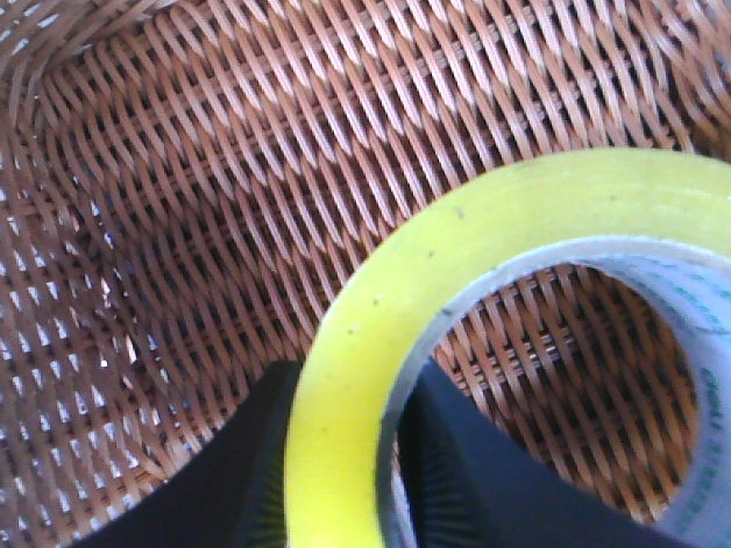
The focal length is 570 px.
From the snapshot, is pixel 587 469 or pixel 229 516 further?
pixel 587 469

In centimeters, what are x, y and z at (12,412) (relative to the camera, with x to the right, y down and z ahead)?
(-9.5, 3.7, 15.7)

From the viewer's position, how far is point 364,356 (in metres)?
0.089

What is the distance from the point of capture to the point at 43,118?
0.183 m

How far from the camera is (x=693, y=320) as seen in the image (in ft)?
0.397

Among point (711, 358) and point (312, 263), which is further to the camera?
point (312, 263)

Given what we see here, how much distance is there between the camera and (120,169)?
0.182 meters

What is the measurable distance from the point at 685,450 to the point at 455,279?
119mm

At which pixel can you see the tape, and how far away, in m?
(375,342), 0.089 m

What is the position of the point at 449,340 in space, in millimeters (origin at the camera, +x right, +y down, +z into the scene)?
(25, 20, 172)

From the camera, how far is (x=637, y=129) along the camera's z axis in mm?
164

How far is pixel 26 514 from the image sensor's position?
0.158 metres

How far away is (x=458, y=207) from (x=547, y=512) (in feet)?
0.145

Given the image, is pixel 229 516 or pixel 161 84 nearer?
pixel 229 516

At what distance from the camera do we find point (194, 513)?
0.064 metres

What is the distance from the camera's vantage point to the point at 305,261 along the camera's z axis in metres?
0.177
